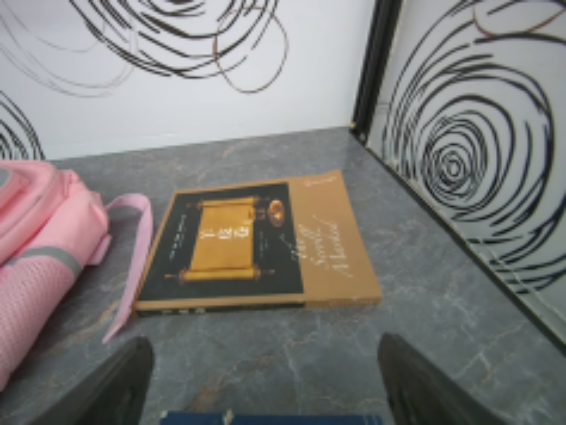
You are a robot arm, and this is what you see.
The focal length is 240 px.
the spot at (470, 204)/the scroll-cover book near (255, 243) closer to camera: the scroll-cover book near (255, 243)
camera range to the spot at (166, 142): 44.5 cm
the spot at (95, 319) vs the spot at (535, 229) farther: the spot at (535, 229)
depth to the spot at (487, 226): 29.5 cm
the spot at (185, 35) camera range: 36.2 cm
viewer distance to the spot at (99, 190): 32.1 cm
